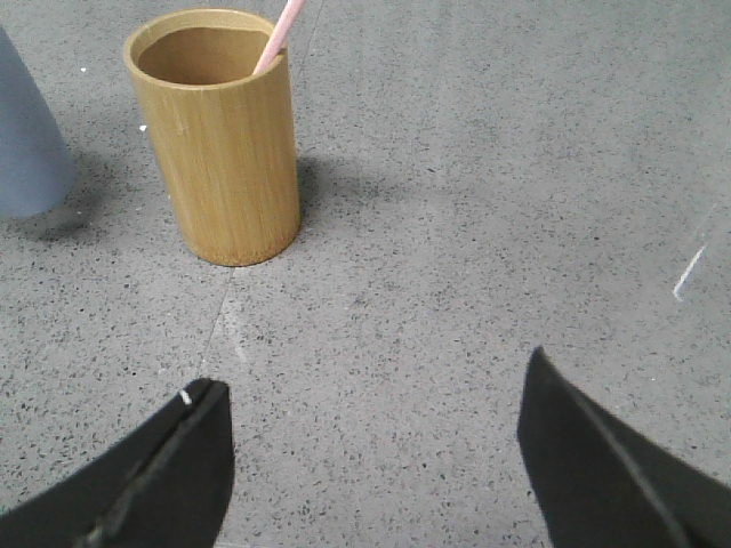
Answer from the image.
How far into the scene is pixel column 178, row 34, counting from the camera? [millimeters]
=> 314 mm
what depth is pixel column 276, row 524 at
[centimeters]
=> 26.5 cm
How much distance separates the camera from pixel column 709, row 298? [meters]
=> 0.354 m
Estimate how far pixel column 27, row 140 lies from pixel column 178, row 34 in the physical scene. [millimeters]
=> 101 mm
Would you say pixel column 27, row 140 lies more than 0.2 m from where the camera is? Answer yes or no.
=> yes
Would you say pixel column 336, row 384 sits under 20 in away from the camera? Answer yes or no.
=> yes
